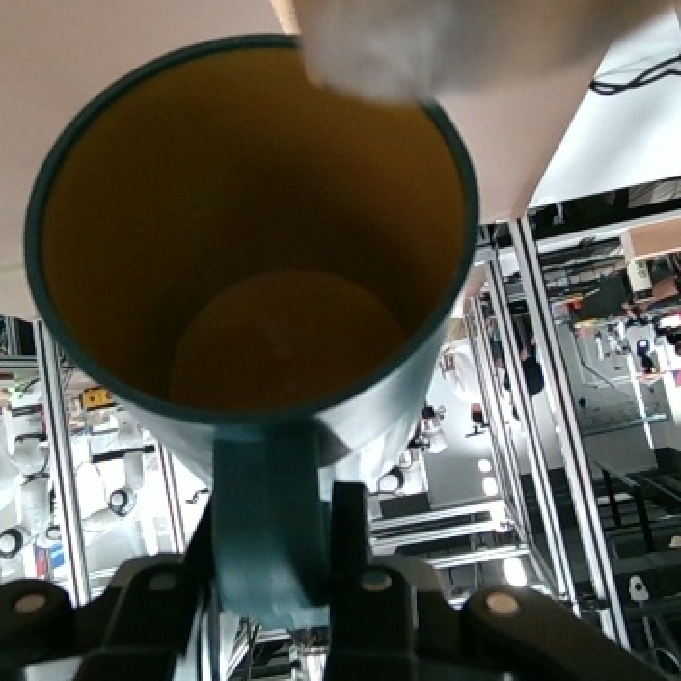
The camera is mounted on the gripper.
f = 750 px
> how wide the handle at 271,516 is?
18 millimetres.
